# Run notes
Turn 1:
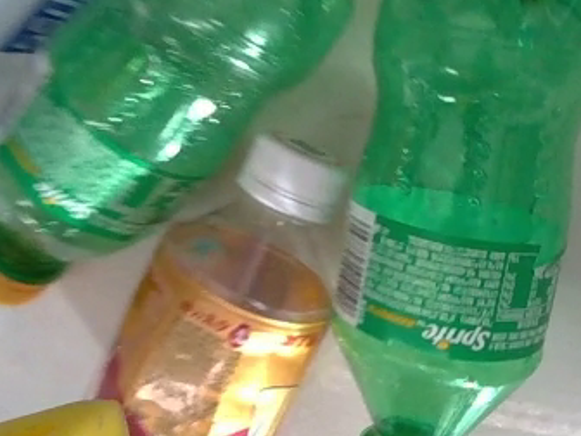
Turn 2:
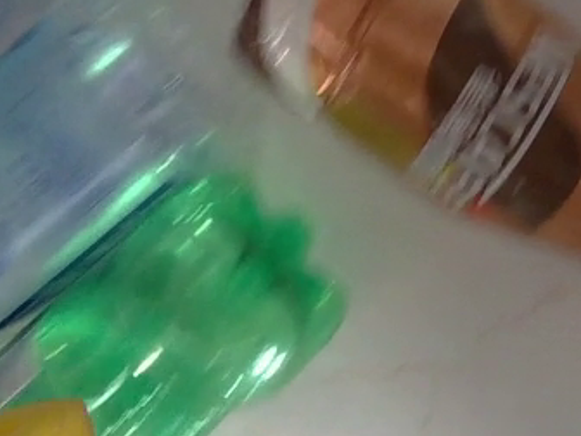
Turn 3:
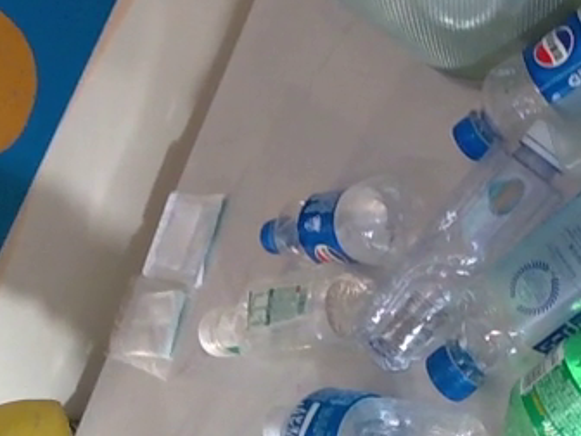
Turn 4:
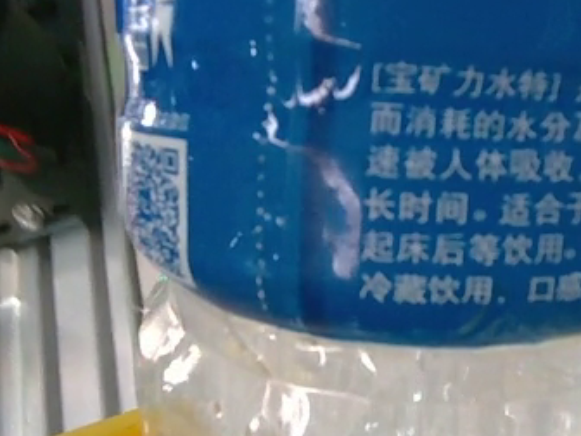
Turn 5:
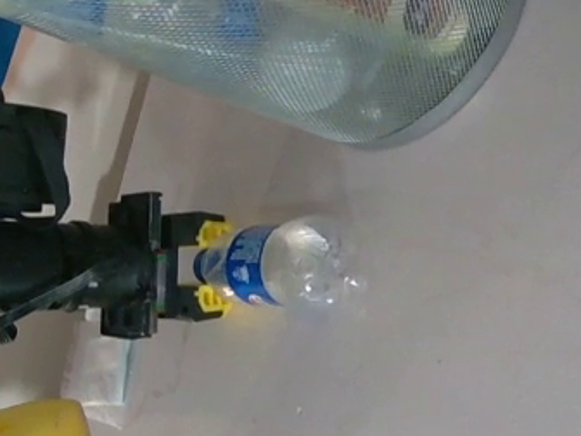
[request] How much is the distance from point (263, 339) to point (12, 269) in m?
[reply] Approx. 0.181 meters.
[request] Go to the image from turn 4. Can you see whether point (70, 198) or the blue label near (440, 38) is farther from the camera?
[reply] Point (70, 198).
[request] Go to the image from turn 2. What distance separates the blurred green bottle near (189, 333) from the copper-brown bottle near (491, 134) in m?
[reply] Approx. 0.092 meters.
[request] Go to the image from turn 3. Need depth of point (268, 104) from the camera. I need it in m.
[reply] Approx. 0.719 meters.
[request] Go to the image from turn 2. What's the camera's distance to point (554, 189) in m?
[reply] Approx. 0.157 meters.
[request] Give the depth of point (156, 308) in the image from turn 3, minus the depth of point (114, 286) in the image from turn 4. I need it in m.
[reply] 0.359 meters.
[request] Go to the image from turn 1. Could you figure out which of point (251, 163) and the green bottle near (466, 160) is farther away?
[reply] Point (251, 163).
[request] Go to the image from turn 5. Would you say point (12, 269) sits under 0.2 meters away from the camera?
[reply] No.
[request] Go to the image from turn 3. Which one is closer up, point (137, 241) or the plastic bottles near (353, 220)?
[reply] The plastic bottles near (353, 220).
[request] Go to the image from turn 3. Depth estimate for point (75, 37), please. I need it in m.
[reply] Approx. 0.773 meters.
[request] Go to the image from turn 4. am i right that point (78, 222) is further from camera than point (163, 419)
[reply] Yes.
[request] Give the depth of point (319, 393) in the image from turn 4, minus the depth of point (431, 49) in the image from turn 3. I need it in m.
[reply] -0.393 meters.
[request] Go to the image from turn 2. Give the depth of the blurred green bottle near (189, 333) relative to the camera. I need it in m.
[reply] Approx. 0.182 meters.
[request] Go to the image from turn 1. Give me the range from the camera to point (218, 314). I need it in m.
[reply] Approx. 0.187 meters.
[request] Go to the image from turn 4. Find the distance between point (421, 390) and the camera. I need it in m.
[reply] Approx. 0.062 meters.
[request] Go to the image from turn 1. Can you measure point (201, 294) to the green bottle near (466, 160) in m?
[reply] Approx. 0.079 meters.
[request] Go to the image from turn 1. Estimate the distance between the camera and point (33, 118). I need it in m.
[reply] Approx. 0.194 meters.
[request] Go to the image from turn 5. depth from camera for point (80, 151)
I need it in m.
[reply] Approx. 0.808 meters.
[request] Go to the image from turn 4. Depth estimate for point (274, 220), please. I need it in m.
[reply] Approx. 0.061 meters.
